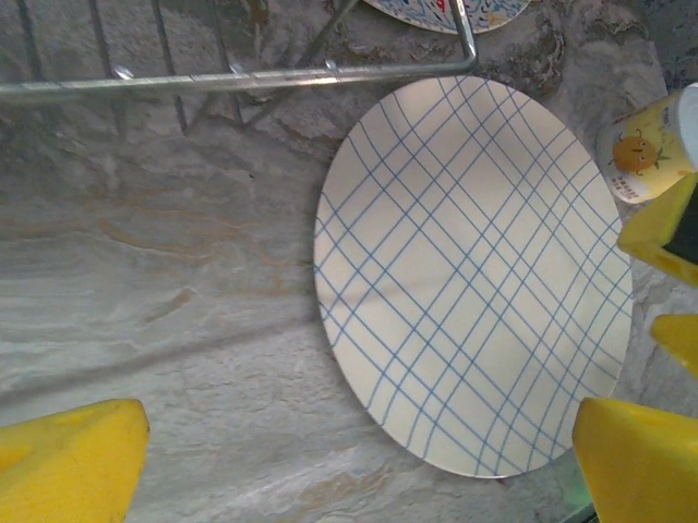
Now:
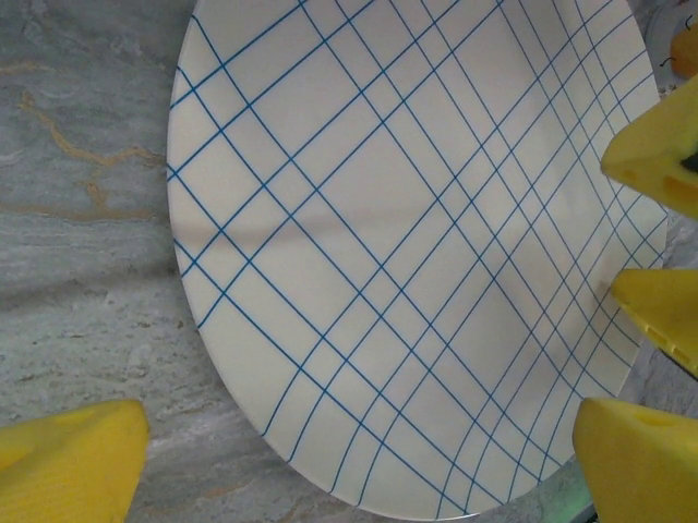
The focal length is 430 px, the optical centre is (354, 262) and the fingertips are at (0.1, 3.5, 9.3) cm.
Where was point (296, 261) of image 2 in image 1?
[377, 312]
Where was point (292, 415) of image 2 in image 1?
[381, 400]
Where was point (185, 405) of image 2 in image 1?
[322, 395]
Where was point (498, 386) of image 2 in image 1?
[512, 391]
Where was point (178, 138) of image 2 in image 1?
[319, 251]
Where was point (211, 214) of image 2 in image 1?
[334, 288]
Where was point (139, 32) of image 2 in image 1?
[292, 199]
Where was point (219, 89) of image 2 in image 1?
[334, 224]
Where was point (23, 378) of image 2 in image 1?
[248, 376]
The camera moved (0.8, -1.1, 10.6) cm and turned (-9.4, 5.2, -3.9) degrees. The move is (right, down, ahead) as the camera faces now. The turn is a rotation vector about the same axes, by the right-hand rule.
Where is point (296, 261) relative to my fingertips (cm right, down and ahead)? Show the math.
Match in image 1: (377, 312)
Lens distortion: small
Without the rotation = (377, 312) rotated by (9.4, -5.2, 3.9) degrees = (337, 241)
Parallax in x = 337 − 296 = 41 px
Pixels from centre = 337 − 354 = -17 px
Depth = (focal length × move right − pixels from centre × move ahead) / parallax = (430 × 0.8 − (-17) × 10.6) / 41 = (344 − (-180.2)) / 41 = 524.2 / 41 = 12.8 cm
Right of the camera = (x − centre x) × depth / focal length = (296 − 354) × 12.8 / 430 = -1.7 cm
Down from the camera = (y − centre y) × depth / focal length = (261 − 262) × 12.8 / 430 = 0.0 cm
From the fingertips = (right, down, depth) − fingertips = (-1.7, 0.0, 12.8) − (0.1, 3.5, 9.3) = (-1.8, -3.5, 3.5) cm
Between the fingers? no
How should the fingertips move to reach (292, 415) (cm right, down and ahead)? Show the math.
Match in image 1: (381, 400)
Lens distortion: small
Without the rotation = (381, 400) rotated by (9.4, -5.2, 3.9) degrees = (335, 326)
Parallax in y = 326 − 415 = -89 px
Pixels from centre = 326 − 262 = 64 px
Depth = (focal length × move down − pixels from centre × move ahead) / parallax = (430 × (-1.1) − 64 × 10.6) / (-89) = (-473 − 678.4) / (-89) = -1151.4 / (-89) = 12.9 cm
Right of the camera = (x − centre x) × depth / focal length = (292 − 354) × 12.9 / 430 = -1.9 cm
Down from the camera = (y − centre y) × depth / focal length = (415 − 262) × 12.9 / 430 = 4.6 cm
From the fingertips = (right, down, depth) − fingertips = (-1.9, 4.6, 12.9) − (0.1, 3.5, 9.3) = (-2.0, 1.1, 3.6) cm
Between the fingers? no
